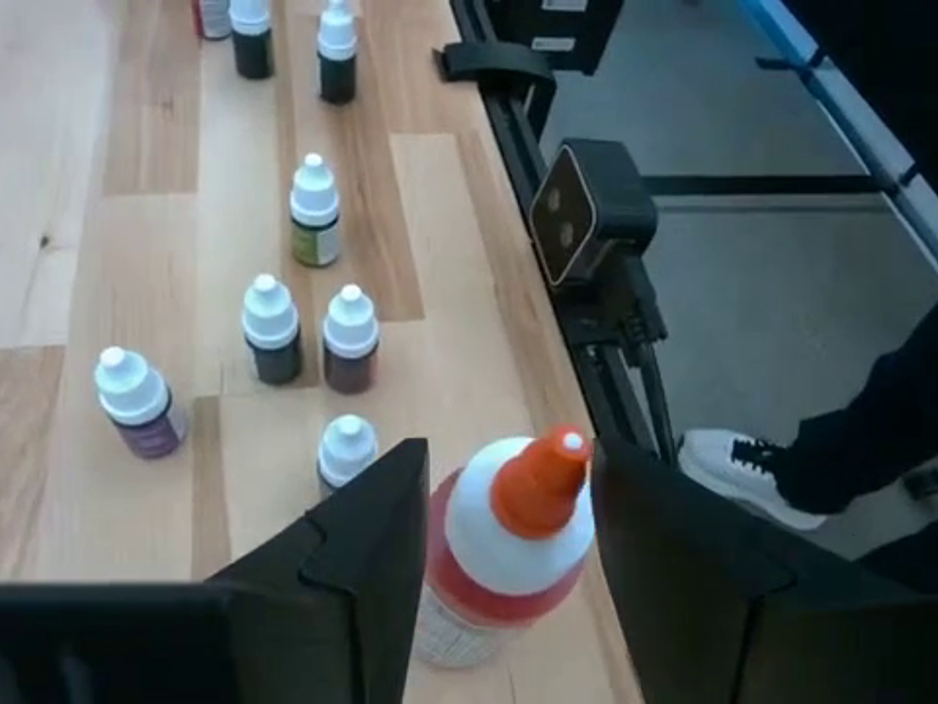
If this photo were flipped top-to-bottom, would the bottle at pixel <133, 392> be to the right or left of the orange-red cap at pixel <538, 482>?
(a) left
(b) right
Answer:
a
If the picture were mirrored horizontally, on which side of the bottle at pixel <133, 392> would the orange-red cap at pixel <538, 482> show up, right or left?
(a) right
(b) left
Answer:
b
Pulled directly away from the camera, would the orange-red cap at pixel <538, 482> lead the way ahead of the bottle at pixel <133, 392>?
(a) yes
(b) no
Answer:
b
